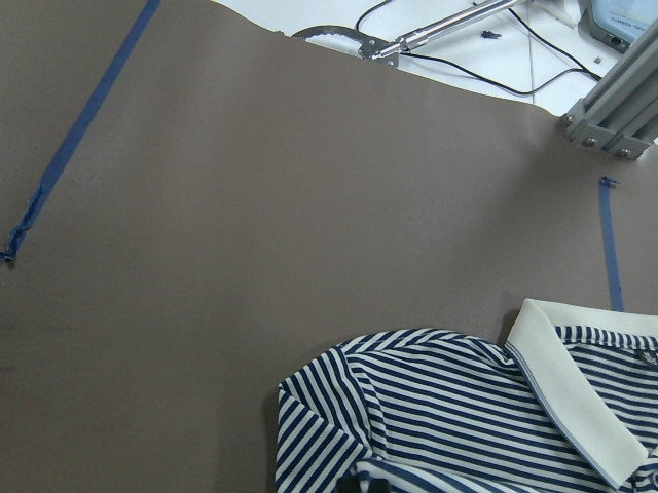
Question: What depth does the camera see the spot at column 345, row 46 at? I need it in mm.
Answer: 551 mm.

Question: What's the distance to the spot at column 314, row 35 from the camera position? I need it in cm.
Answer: 55.3 cm.

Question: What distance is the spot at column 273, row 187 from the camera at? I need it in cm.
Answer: 33.4 cm.

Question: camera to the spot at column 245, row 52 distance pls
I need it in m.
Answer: 0.388 m.

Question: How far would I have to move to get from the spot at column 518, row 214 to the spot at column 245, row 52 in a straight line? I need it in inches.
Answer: 9.9 in.

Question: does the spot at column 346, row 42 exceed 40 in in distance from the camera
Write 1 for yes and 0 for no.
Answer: 0

